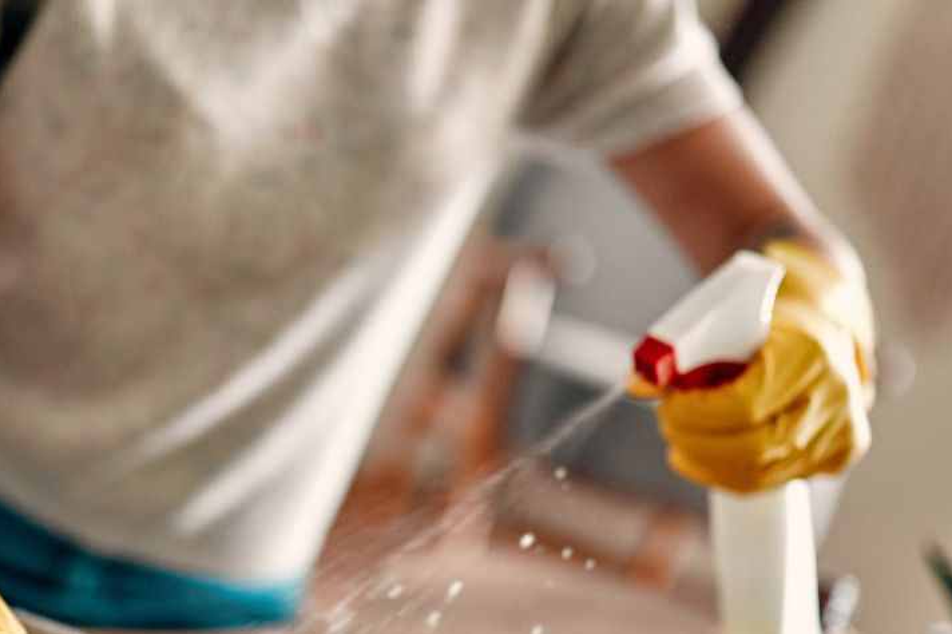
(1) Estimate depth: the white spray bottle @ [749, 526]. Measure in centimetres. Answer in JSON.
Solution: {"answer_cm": 95.2}
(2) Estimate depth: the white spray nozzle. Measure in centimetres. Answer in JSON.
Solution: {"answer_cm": 89.1}
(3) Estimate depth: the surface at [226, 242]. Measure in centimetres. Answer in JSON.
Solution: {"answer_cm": 112.6}
